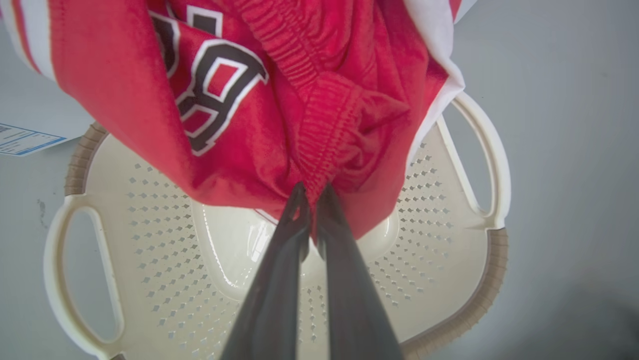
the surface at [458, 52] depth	35.9 centimetres
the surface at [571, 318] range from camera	31.9 centimetres
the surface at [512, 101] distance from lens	35.3 centimetres
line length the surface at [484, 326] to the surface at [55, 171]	63.1 centimetres
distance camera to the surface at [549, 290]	32.4 centimetres
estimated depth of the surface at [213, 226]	28.8 centimetres
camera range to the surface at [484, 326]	32.0 centimetres
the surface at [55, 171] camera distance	32.8 centimetres
